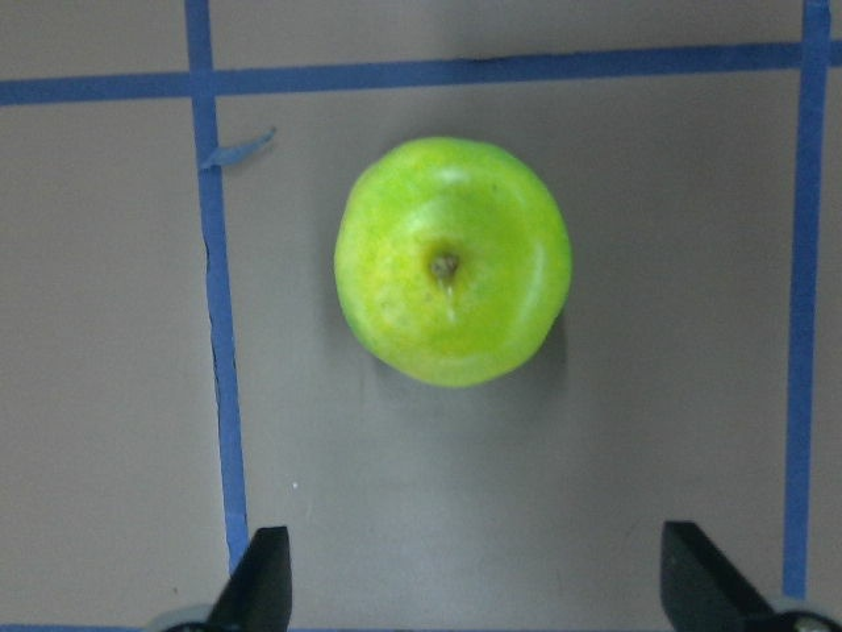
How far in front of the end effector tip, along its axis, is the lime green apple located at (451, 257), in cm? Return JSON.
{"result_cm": 6.4}
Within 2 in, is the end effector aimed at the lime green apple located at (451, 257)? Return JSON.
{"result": false}
